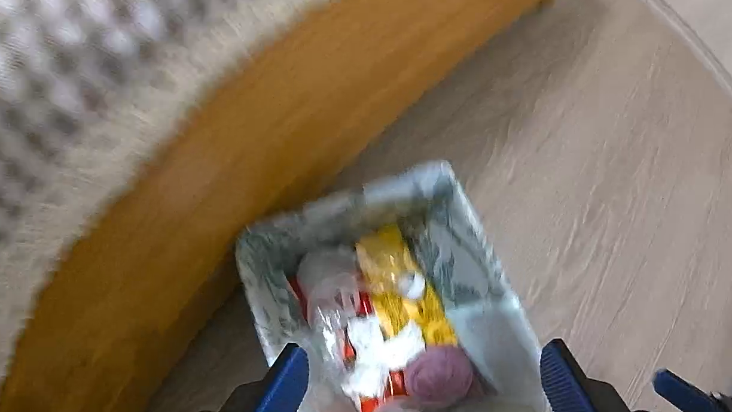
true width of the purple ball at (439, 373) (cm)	8
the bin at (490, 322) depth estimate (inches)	13
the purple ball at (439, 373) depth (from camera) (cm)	38
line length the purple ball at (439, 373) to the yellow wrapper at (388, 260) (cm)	14
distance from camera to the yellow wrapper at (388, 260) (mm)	407
